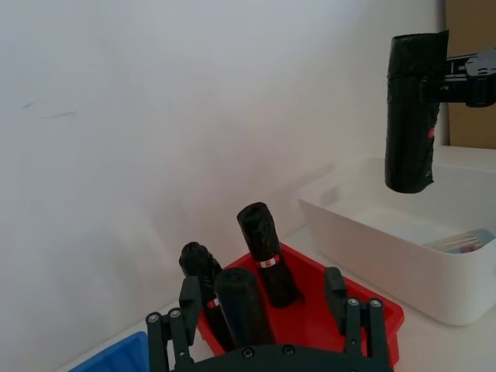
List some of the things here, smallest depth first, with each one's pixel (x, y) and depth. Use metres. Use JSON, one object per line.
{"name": "white plastic bin", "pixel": [378, 233], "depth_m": 0.371}
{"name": "red plastic bin", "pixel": [308, 321], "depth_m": 0.417}
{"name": "brown cardboard box", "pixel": [471, 24], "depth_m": 0.663}

